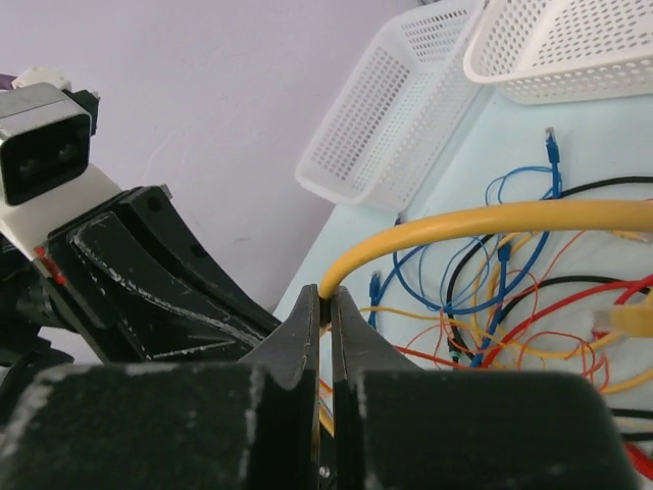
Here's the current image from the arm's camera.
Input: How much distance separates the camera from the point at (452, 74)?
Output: 54.2 cm.
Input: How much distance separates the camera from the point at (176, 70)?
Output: 65.3 cm.
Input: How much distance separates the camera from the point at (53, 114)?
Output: 16.5 cm.
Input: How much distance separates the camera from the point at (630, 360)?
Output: 32.4 cm.
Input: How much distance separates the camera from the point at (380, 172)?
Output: 54.7 cm.
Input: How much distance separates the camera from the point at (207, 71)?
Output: 67.4 cm.
